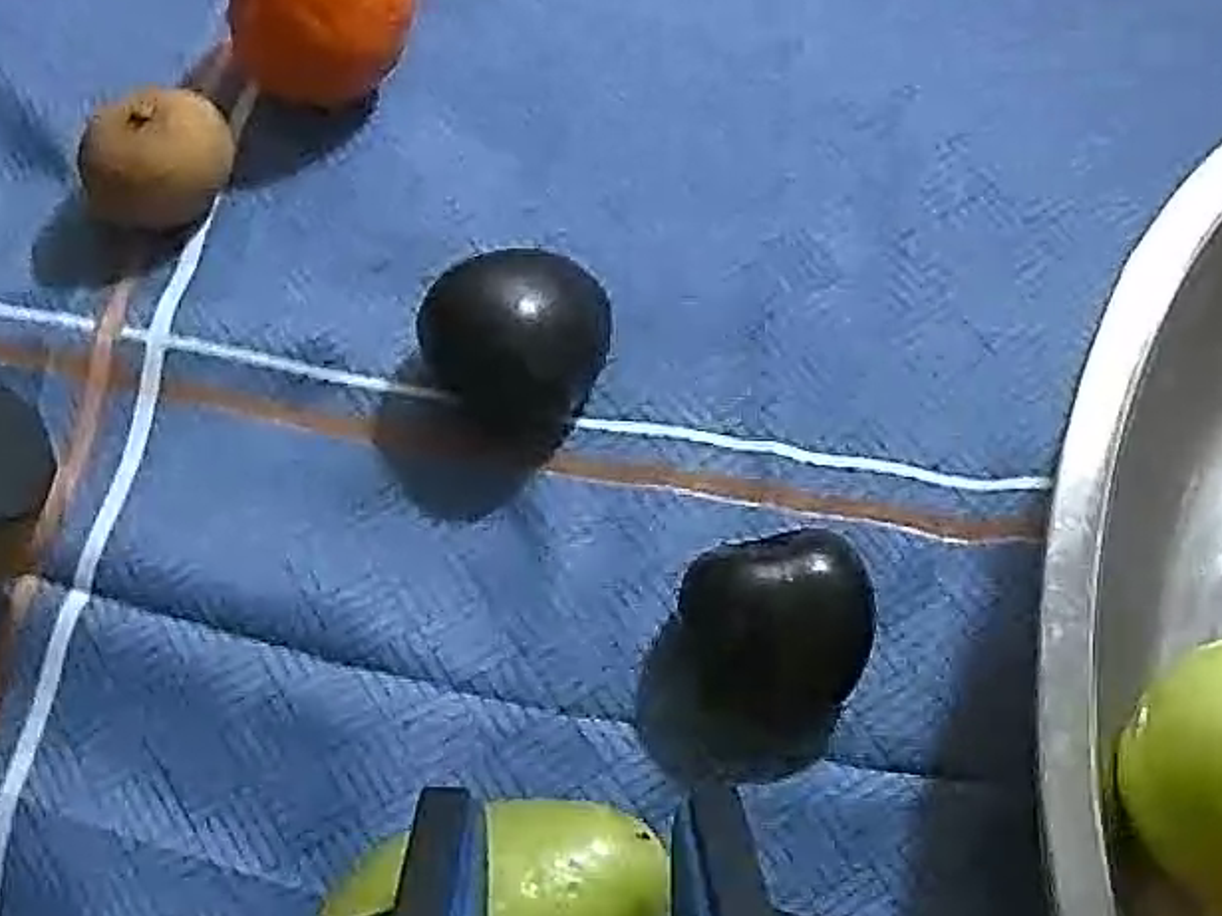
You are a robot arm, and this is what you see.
Can you estimate how wide the small dark fruit at pixel [773, 614] actually is?
=> 0.025 metres.
Work out how far the green apple at pixel [575, 883] is from the small dark fruit at pixel [773, 614].
=> 0.051 metres.
Which is the more distant of the green apple at pixel [575, 883] and the small dark fruit at pixel [773, 614]?
=> The small dark fruit.
